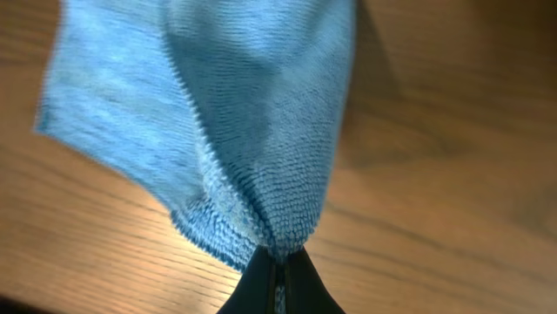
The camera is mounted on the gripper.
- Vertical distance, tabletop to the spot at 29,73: 0.0 cm.
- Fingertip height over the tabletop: 9.4 cm.
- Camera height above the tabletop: 18.2 cm.
